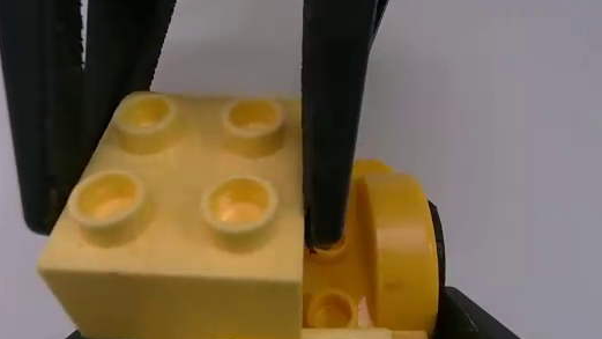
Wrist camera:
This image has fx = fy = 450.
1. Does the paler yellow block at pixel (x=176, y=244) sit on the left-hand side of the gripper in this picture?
yep
